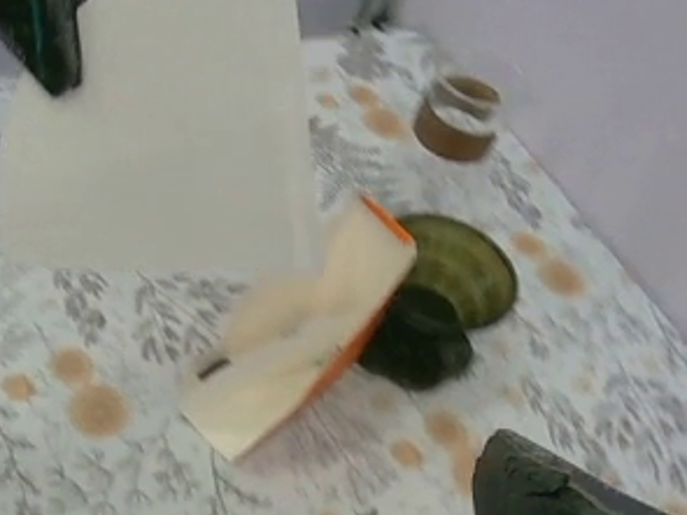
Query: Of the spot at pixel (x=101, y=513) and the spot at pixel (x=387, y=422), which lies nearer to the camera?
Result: That's the spot at pixel (x=101, y=513).
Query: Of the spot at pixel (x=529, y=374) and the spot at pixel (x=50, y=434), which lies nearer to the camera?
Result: That's the spot at pixel (x=50, y=434).
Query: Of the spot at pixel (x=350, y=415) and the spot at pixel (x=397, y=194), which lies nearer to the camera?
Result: That's the spot at pixel (x=350, y=415).
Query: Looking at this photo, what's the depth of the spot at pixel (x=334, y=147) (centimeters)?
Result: 82.4 cm, roughly.
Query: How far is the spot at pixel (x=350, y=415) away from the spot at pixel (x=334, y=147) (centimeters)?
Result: My estimate is 28.1 cm.
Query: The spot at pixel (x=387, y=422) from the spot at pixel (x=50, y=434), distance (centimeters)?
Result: Approximately 23.1 cm.
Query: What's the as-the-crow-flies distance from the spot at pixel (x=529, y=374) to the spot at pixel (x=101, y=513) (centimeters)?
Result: About 34.0 cm apart.
